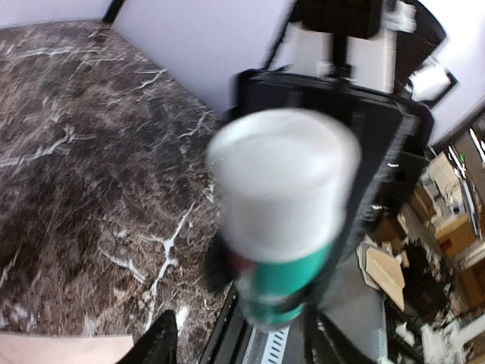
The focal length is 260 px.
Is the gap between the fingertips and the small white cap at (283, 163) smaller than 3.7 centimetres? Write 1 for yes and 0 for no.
0

